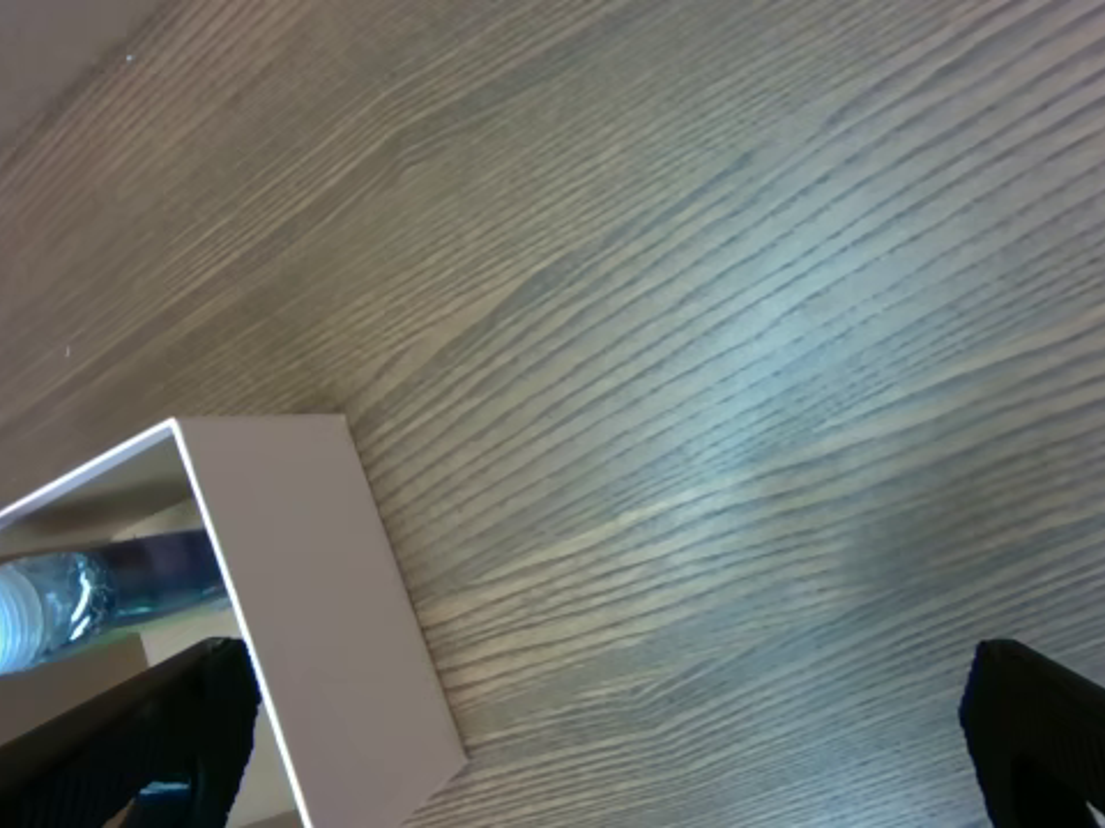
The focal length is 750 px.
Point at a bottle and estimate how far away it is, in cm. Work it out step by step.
Location: (19, 612)
Edge pixels: (24, 560), (52, 660)
Size in pixels = √((52 − 24)² + (660 − 560)²) = 104 px
Physical size ≈ 4.3 cm
Depth = focal length × physical size / size in pixels = 750 × 4.3 / 104 = 31.0 cm
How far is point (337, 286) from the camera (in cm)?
39.0
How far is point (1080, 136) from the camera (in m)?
0.280
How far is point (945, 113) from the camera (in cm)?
29.5
